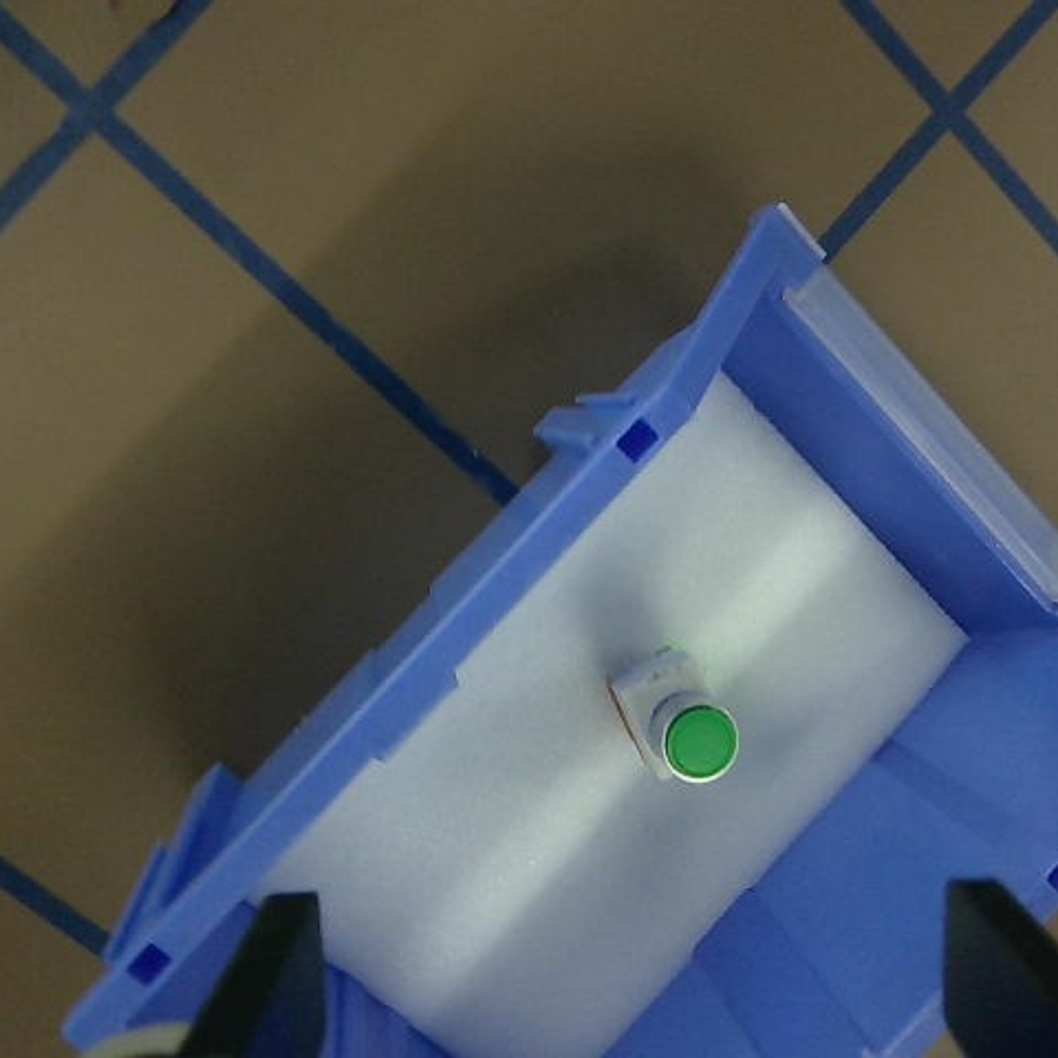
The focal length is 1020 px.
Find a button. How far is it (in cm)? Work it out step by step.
Position in the image: (699, 743)
Edge pixels: (700, 704), (700, 781)
Size in pixels = 781 − 704 = 77 px
Physical size ≈ 2.9 cm
Distance from the camera = focal length × physical size / size in pixels = 1020 × 2.9 / 77 = 38.4 cm
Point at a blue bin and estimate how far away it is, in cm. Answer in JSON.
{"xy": [1015, 726], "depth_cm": 38.5}
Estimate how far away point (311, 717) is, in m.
0.404
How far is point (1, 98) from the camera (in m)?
0.361
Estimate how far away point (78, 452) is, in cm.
38.1
